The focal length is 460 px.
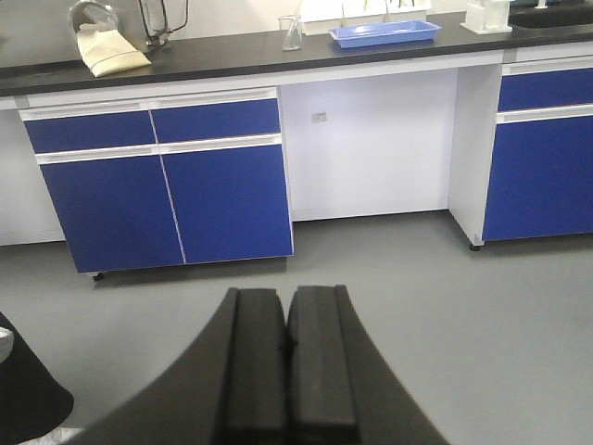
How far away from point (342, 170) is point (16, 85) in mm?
1151

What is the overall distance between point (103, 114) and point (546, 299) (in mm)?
1456

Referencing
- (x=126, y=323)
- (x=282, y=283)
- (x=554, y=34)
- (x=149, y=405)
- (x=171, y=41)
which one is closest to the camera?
(x=149, y=405)

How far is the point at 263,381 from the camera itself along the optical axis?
0.275 ft

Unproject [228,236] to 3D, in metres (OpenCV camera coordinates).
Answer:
(-0.187, 0.104, 1.581)

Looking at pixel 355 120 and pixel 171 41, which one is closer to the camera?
pixel 355 120

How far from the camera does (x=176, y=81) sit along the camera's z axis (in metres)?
1.319

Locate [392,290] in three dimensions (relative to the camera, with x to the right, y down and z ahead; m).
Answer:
(0.363, 0.277, 1.510)

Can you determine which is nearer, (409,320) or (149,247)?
(409,320)

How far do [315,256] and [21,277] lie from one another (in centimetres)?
114.1

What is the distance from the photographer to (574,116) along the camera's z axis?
1362 millimetres

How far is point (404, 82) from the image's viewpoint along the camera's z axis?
1676 mm

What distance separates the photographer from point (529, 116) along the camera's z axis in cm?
136.5

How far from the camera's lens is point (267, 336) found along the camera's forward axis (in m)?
0.096

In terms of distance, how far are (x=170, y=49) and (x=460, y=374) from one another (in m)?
1.450

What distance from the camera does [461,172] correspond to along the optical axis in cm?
170.1

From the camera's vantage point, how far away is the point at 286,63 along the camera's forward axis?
4.213 feet
